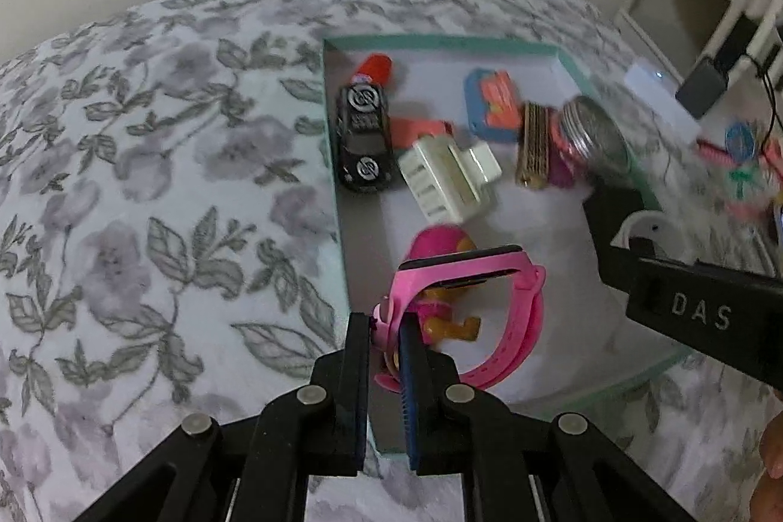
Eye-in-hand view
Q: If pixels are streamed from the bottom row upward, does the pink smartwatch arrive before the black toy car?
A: yes
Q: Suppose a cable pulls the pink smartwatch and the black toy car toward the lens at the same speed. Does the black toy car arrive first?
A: no
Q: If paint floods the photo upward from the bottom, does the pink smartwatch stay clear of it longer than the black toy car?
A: no
